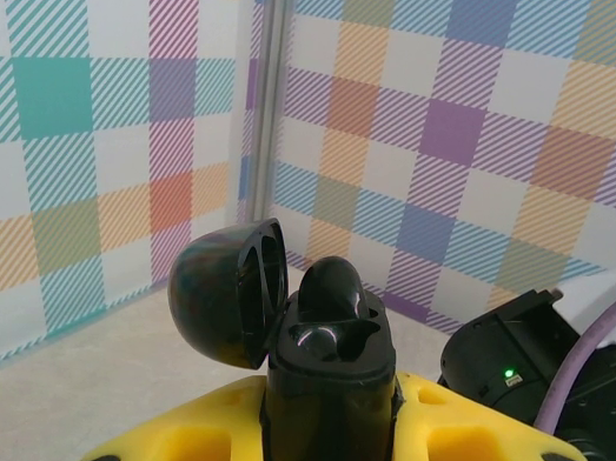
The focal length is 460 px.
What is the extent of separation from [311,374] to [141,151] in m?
0.66

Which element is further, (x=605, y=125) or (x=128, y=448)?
(x=605, y=125)

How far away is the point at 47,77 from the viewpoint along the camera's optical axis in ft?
1.72

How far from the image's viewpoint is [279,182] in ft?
3.01

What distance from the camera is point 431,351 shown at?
0.68 metres

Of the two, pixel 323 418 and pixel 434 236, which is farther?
pixel 434 236

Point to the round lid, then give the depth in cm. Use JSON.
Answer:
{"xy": [224, 294], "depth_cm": 8.4}

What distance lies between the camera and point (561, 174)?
64.4cm

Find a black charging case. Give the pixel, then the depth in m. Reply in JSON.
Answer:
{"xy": [330, 406], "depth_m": 0.067}

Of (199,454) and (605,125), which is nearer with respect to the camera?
(199,454)

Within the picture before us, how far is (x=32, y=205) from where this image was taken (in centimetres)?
55.6

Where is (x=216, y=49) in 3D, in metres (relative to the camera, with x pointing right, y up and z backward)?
(-0.143, 0.283, -0.726)

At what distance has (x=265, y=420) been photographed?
75 millimetres

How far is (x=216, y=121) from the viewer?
779 millimetres

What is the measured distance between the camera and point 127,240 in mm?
698

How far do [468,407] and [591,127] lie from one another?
664 mm

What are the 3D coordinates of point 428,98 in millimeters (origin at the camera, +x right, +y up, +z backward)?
(188, 207, -714)

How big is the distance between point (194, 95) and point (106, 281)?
1.019 feet

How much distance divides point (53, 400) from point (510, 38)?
28.89 inches
